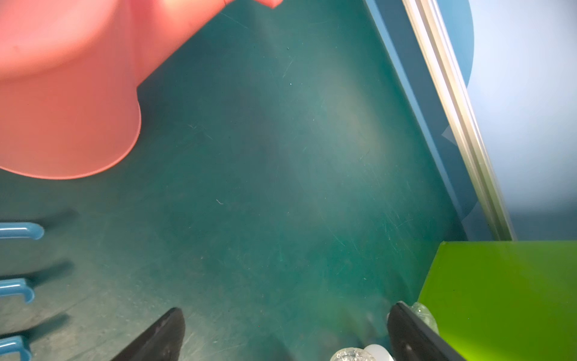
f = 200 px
From where the picture was taken, point (194, 65) is about 19.2 cm away.
The additional distance from the camera to point (445, 339), beyond point (153, 152), is 12.9 cm.
Judging by eye, point (440, 147) is 43.1 cm from the camera.
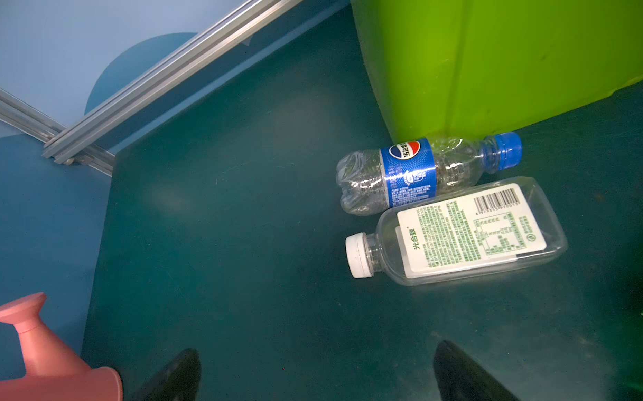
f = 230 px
From where the picture was taken, point (249, 238) is about 29.9 cm away.
The additional distance from the camera to point (81, 376), beyond point (328, 392), is 4.6 cm.
Judging by eye, point (581, 101) is 22.5 cm from the camera.
